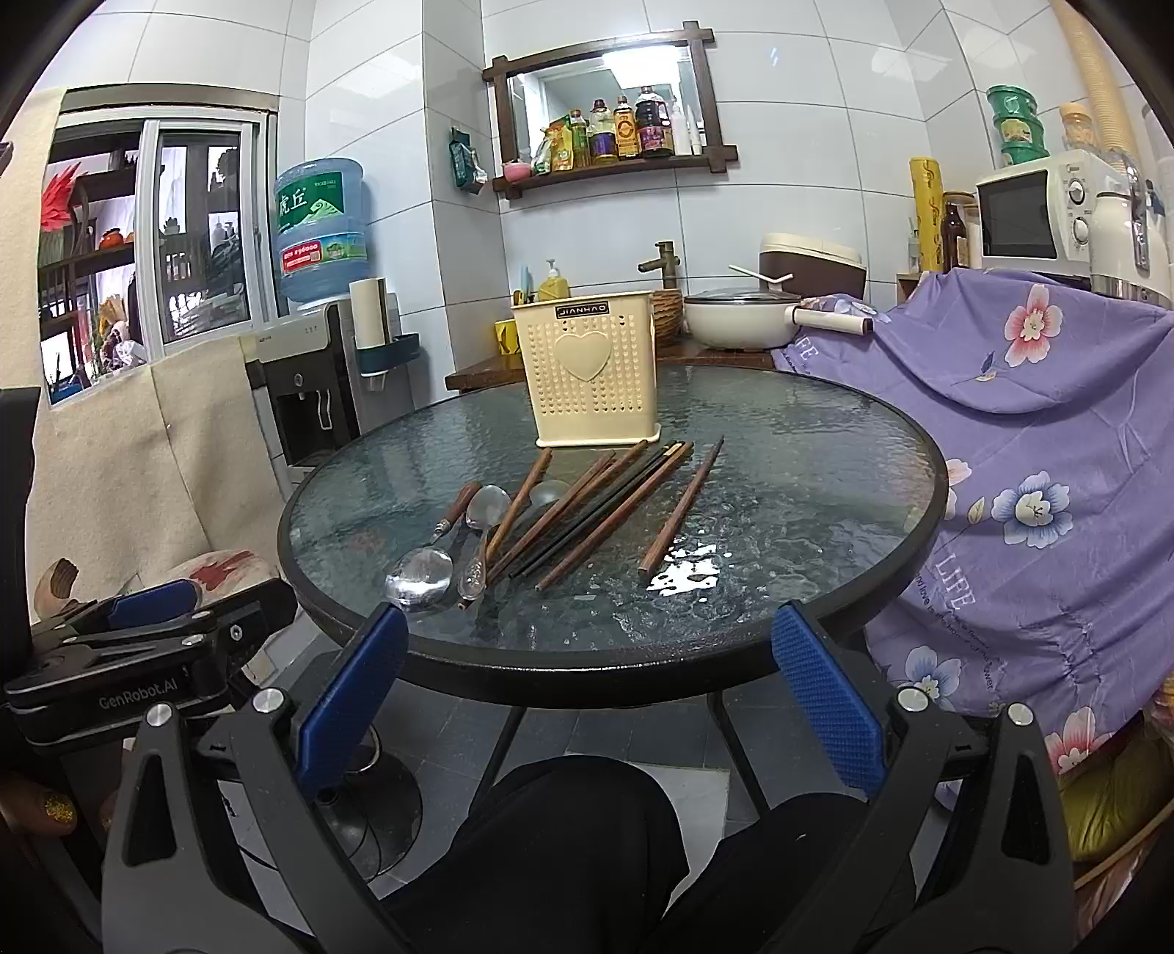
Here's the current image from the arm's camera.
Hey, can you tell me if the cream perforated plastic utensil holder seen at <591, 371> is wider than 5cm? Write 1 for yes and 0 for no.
1
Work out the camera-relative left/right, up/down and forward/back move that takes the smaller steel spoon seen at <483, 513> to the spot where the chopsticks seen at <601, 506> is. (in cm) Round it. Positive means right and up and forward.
(+9, +1, +0)
